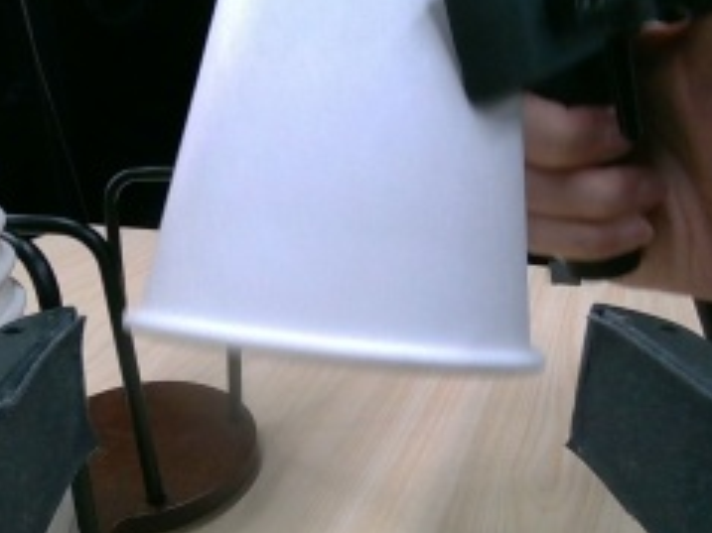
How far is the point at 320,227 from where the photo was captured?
4.37 inches

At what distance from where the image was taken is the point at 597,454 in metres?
0.100

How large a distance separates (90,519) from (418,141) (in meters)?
0.176

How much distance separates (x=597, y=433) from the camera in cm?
10.0

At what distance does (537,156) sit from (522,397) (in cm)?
18.6

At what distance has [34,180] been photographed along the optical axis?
157.9 cm

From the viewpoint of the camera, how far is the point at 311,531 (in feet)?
0.828

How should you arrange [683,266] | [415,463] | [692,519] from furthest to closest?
[415,463] → [683,266] → [692,519]

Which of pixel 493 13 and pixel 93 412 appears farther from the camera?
pixel 93 412

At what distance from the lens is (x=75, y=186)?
5.330 ft

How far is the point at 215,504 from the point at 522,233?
189 millimetres

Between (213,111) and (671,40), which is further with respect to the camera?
(671,40)

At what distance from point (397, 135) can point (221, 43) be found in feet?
0.129

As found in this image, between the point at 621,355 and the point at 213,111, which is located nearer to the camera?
the point at 621,355

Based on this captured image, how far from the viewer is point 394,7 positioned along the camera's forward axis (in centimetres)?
11.8

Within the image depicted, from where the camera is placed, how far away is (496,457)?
30.4 centimetres

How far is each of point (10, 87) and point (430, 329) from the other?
1.689m

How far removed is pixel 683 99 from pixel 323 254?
138mm

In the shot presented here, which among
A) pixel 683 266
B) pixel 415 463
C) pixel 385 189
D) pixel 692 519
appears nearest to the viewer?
pixel 692 519

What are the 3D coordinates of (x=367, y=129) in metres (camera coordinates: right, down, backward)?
(0.002, -0.024, -0.114)

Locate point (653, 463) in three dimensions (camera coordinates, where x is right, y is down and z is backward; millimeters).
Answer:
(38, 25, -88)

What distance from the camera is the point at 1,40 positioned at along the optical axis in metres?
1.458

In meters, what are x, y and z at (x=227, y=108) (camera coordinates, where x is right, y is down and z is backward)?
(-0.024, -0.029, -0.119)
